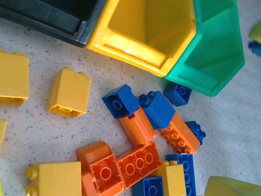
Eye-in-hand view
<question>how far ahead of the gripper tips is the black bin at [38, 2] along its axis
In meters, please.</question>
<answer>0.141 m</answer>
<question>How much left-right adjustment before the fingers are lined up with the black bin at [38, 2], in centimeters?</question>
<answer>6.1 cm left</answer>
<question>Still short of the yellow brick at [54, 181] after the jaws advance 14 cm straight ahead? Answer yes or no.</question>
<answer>no</answer>
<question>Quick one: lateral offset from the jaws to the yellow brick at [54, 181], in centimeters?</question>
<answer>4.1 cm left</answer>
